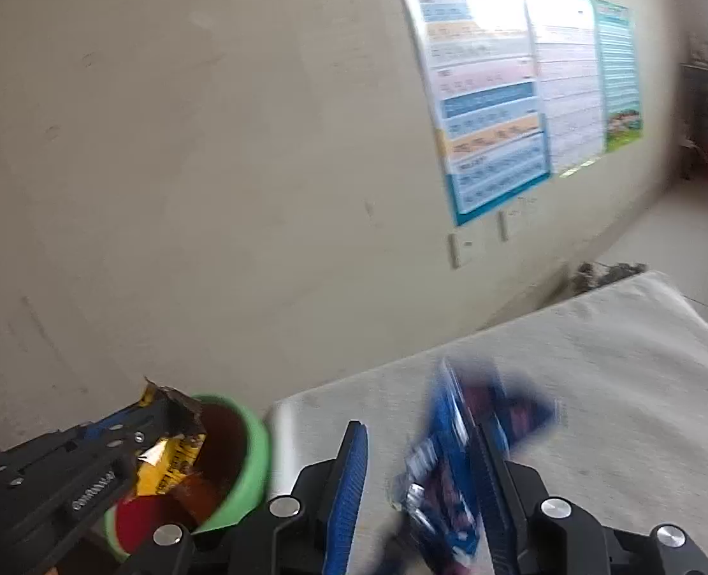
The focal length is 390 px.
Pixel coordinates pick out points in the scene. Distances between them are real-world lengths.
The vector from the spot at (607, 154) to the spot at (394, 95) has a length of 94 cm.
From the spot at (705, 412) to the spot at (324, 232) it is 61 cm.
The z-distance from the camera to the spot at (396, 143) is 69 cm.
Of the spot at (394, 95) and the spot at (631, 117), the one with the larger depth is the spot at (631, 117).
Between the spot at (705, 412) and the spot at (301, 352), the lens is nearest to the spot at (705, 412).
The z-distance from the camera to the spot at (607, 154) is 112 cm.
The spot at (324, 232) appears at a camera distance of 68 cm.
